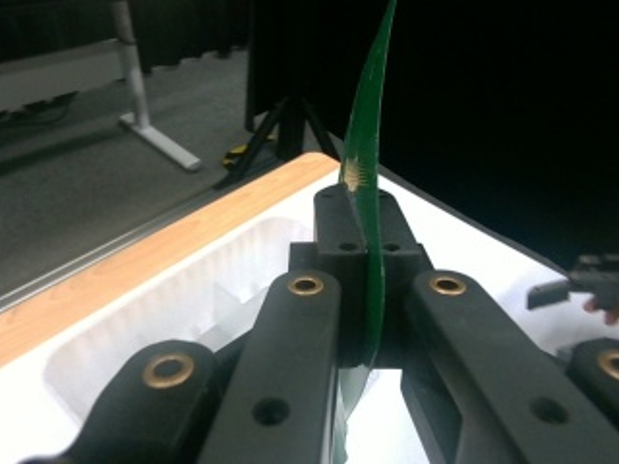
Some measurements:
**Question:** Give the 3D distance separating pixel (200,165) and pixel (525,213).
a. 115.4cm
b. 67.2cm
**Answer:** a

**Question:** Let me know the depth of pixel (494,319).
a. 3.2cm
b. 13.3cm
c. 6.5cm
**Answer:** c

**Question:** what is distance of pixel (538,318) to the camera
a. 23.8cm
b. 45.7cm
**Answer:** b

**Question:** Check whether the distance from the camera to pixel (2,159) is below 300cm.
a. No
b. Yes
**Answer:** b

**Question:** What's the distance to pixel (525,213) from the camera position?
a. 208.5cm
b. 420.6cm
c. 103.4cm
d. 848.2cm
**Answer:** c

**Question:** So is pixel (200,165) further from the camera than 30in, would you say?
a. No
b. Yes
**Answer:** b

